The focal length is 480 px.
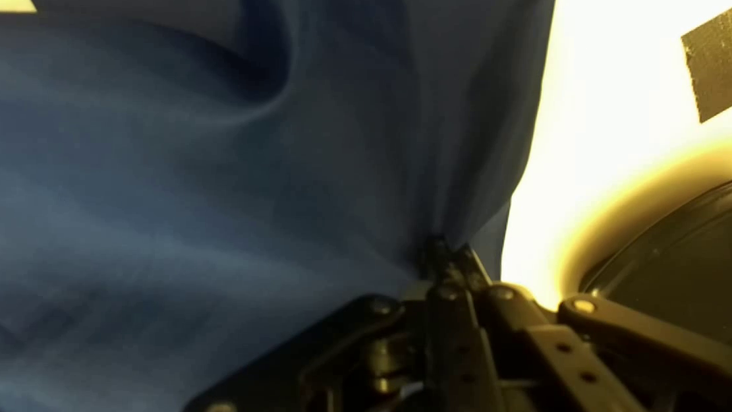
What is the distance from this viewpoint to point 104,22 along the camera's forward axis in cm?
18.6

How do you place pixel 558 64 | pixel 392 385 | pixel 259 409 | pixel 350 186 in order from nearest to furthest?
pixel 259 409, pixel 392 385, pixel 350 186, pixel 558 64

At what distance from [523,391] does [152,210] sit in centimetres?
16.4

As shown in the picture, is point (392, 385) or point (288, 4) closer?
point (392, 385)

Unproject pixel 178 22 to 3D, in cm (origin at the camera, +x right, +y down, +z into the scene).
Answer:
(-7.5, -7.3, 19.3)

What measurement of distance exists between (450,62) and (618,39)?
0.102 meters

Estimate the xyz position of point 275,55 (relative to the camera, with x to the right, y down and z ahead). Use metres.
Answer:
(-0.036, -0.061, 0.195)

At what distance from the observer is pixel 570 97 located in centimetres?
24.6

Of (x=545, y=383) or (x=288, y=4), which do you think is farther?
(x=288, y=4)

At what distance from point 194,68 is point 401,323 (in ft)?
0.443

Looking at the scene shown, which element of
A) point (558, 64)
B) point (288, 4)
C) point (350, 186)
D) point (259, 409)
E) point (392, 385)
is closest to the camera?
point (259, 409)

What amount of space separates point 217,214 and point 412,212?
0.083 metres

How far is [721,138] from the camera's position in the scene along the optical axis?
0.887 ft

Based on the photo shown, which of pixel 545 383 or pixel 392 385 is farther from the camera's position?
pixel 392 385

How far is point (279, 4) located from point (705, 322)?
1.017 ft

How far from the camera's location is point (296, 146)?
0.204 meters

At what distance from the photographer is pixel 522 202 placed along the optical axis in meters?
0.259

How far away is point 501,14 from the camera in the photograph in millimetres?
194

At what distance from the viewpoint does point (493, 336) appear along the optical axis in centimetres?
11.9

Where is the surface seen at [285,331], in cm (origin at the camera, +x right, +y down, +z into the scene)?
(-3.7, 5.8, 22.2)

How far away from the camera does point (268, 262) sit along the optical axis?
0.215m

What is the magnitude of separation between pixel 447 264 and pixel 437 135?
0.072m

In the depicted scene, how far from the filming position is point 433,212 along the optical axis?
203 millimetres
